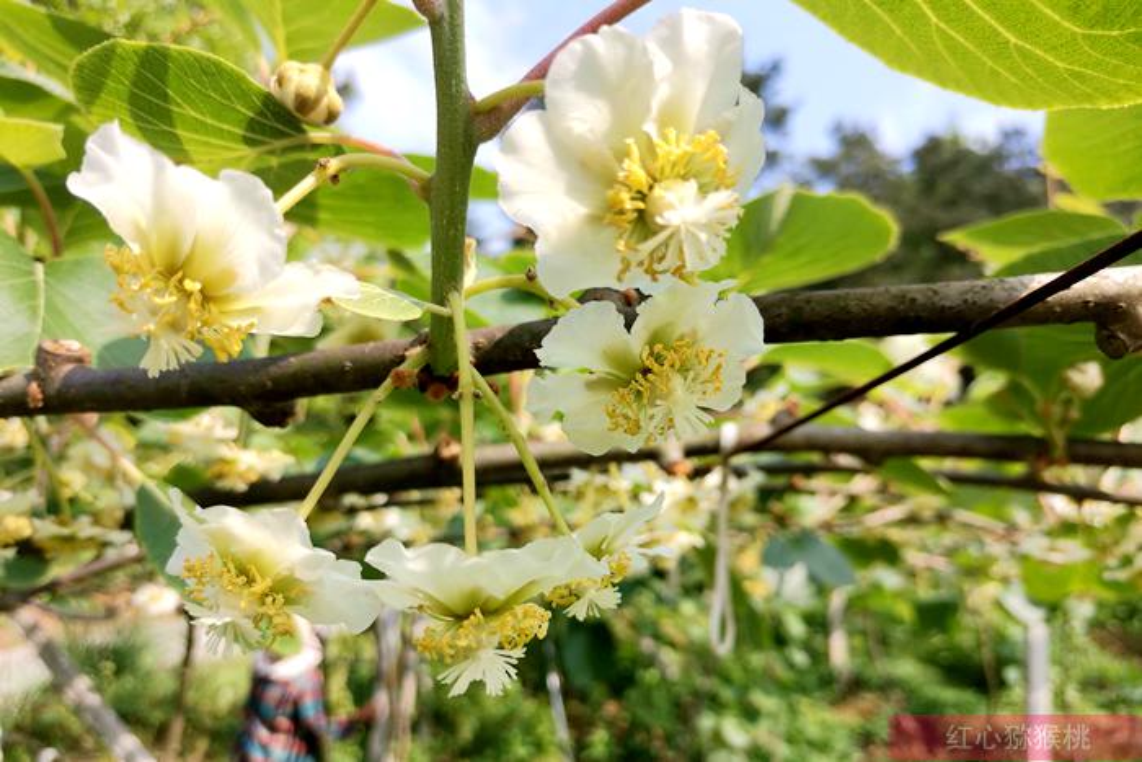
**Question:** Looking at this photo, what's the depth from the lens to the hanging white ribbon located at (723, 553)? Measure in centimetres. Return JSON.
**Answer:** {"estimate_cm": 45.4}

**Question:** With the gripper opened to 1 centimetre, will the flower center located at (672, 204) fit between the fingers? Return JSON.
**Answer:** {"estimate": false}

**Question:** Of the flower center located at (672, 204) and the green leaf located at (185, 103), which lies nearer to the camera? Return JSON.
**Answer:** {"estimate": "flower center"}

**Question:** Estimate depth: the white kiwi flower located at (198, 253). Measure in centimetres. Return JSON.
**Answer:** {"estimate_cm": 26.0}

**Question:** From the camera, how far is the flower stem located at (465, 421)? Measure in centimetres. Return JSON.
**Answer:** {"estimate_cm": 26.9}

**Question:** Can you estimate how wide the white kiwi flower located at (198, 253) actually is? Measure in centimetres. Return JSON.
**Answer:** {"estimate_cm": 5.3}

